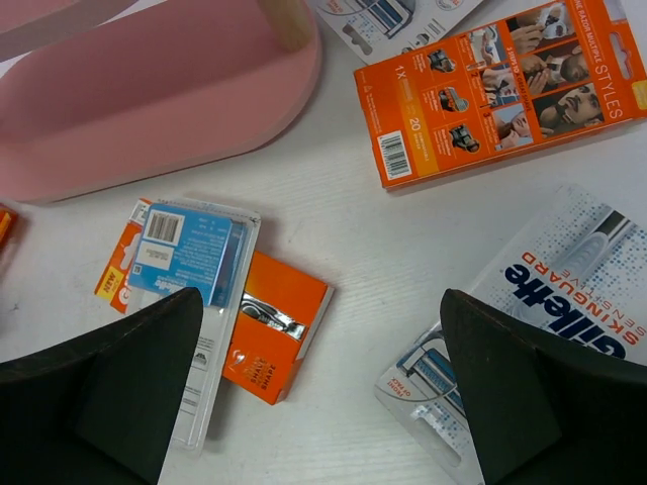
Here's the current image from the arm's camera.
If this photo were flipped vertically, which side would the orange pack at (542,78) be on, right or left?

right

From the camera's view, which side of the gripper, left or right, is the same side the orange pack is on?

right

